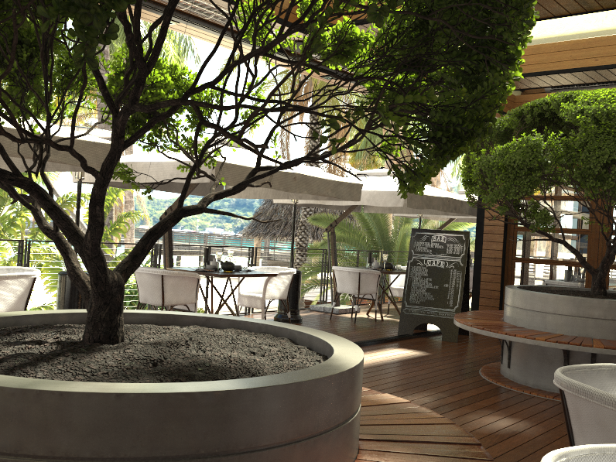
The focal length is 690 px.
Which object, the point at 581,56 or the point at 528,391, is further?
the point at 581,56

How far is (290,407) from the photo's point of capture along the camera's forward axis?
73.9 inches

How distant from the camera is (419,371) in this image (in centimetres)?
653

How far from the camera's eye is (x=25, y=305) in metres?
5.92

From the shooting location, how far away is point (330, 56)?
10.4 ft

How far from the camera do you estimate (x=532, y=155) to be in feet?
17.6

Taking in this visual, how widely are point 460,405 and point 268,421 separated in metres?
3.77

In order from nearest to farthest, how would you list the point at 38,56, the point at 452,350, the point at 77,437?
1. the point at 77,437
2. the point at 38,56
3. the point at 452,350

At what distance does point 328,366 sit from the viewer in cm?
214

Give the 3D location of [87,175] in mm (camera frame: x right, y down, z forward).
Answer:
(-2454, -619, 7654)

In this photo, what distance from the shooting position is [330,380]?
2.01 m

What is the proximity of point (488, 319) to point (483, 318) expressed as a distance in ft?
0.17

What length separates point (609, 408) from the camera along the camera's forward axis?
7.73ft

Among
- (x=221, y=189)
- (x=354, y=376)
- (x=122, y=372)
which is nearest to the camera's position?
(x=122, y=372)

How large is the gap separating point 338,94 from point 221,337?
1.05m

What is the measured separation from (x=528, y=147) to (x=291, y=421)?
4164mm

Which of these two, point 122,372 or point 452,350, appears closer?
point 122,372

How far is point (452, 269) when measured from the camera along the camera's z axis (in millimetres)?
8755

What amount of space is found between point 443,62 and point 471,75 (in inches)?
4.1

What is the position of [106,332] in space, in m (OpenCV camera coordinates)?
(-0.67, 0.34, 2.30)

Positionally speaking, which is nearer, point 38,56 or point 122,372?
point 122,372

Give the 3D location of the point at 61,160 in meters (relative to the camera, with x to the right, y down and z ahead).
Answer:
(-1.84, -0.53, 5.16)

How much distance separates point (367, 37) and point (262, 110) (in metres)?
1.79
